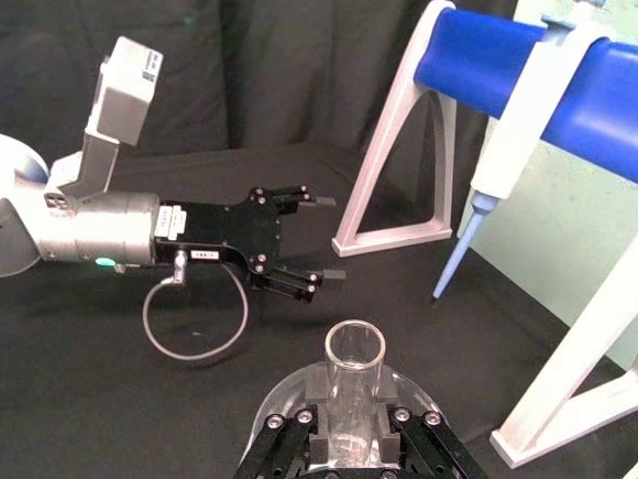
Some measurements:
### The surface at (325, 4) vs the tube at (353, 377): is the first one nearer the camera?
No.

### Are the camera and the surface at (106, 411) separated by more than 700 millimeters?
No.

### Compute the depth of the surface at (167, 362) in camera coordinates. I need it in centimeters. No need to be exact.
37 centimeters from the camera.

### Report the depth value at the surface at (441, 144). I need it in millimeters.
It's about 502 millimeters away.

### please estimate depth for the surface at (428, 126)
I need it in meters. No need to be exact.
0.84 meters, roughly.

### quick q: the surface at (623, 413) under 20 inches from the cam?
Yes.

